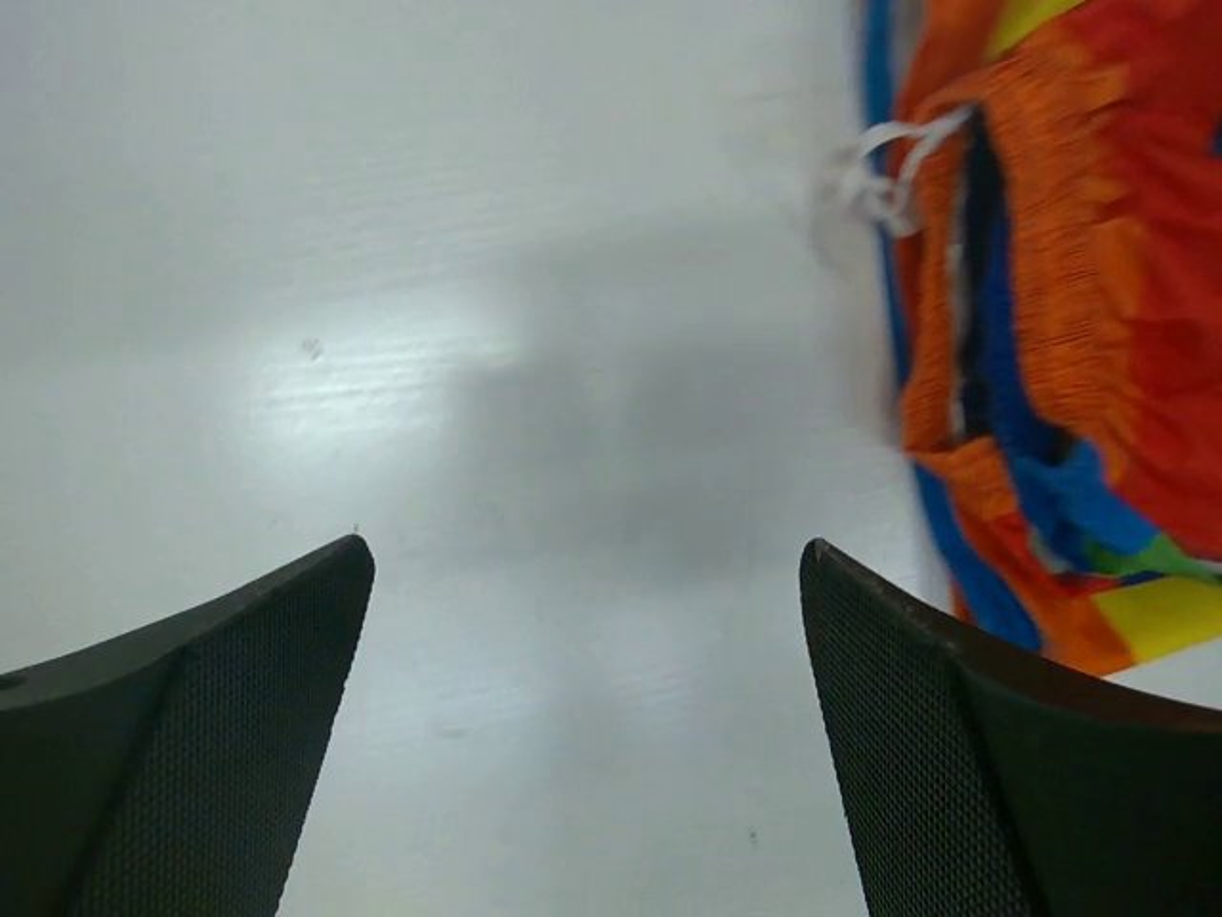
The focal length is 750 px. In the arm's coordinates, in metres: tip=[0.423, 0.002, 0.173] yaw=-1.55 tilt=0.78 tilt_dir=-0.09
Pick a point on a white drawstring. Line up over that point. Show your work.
White drawstring: at (871, 195)
Going straight down, the gripper lands at: (558, 466)
Error right in the picture ≈ 0.123 m
Error up in the picture ≈ 0.107 m
Picture right, in the arm's axes = (cos(yaw), sin(yaw)) = (cos(-1.55), sin(-1.55)) = (0.021, -1.000)
Picture up, in the arm's axes = (-sin(yaw), cos(yaw)) = (1.000, 0.021)
Move = error right · picture right + error up · picture up = 0.123 · (0.021, -1.000) + 0.107 · (1.000, 0.021) = (0.110, -0.121) m
Target = tip + move = (0.423, 0.002) + (0.110, -0.121) = (0.533, -0.119) m
Distance to move = √(0.110² + (-0.121)²) = 0.164 m
Lined up before the move (within 0.02 m)? 0.164 ≥ 0.02, so no
